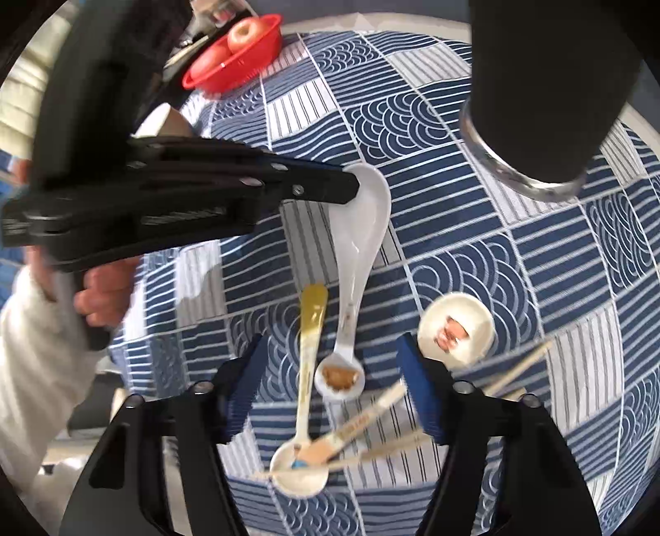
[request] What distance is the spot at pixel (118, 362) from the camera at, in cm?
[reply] Roughly 26.6cm.
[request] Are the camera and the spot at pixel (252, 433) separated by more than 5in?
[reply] Yes.
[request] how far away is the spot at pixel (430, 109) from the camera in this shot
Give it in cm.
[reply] Roughly 16.4cm.
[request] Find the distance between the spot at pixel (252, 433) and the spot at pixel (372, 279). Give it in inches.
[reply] Roughly 6.0in.
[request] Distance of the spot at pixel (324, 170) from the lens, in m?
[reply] Roughly 0.114m.
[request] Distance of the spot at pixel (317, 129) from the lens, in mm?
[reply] Roughly 199mm.
